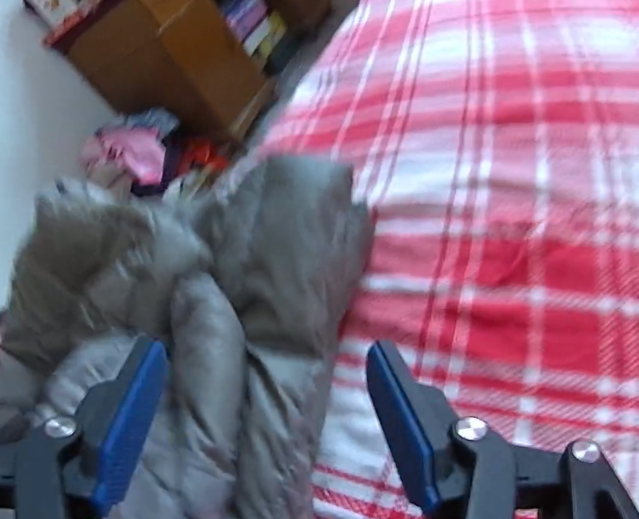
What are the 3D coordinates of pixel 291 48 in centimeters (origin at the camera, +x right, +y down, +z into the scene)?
(-11.1, -101.7, 187.3)

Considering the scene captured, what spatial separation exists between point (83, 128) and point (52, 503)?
1850mm

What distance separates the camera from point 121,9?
1114 mm

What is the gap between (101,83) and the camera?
1486mm

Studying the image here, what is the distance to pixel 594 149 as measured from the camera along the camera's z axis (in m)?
0.209

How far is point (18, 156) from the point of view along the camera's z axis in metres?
1.305

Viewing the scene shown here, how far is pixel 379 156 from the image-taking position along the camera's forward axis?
0.290 m

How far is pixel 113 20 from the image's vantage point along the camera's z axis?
1162mm

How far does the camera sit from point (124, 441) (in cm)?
7.7

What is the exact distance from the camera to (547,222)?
203mm

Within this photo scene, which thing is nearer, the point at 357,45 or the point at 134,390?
the point at 134,390

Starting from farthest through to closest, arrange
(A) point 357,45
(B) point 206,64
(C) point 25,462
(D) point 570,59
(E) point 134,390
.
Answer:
1. (B) point 206,64
2. (A) point 357,45
3. (D) point 570,59
4. (E) point 134,390
5. (C) point 25,462

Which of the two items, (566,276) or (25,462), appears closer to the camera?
(25,462)

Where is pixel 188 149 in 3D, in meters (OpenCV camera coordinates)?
(-0.493, -0.421, 1.521)

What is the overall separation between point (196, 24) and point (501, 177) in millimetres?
1444

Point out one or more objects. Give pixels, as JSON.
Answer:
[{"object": "jacket", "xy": [243, 320]}]

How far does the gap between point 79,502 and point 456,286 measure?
188 millimetres

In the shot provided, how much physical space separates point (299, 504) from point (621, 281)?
0.174 meters
